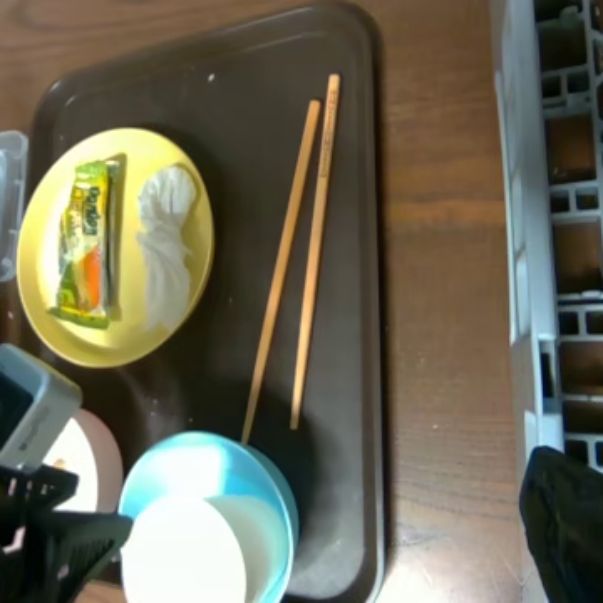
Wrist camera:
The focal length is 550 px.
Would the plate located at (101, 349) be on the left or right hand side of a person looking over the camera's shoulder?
left
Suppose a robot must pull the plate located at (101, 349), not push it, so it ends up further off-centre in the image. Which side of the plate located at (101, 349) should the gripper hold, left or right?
left
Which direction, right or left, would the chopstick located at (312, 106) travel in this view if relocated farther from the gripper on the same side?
right
